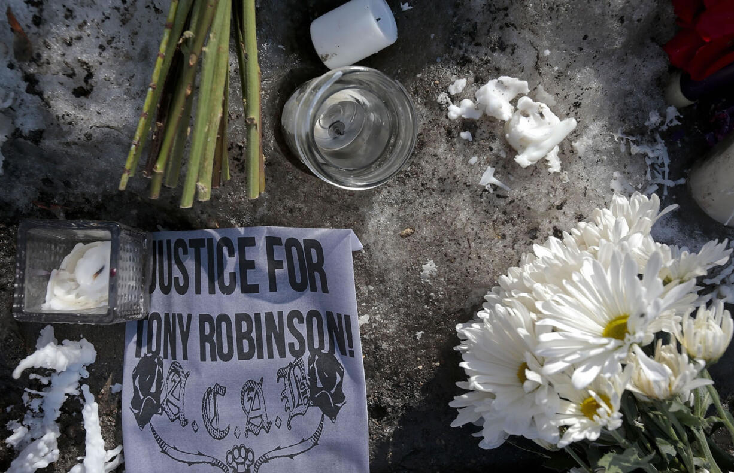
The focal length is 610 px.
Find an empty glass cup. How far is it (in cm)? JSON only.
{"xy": [351, 126], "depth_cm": 37.1}
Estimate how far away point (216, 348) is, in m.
0.394
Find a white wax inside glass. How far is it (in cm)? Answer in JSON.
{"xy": [80, 279], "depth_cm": 36.1}
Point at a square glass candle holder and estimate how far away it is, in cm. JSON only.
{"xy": [58, 246], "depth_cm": 37.4}
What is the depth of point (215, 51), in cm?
30.4
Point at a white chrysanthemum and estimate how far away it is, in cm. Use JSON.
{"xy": [601, 316], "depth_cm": 26.8}
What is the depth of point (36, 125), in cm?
37.4
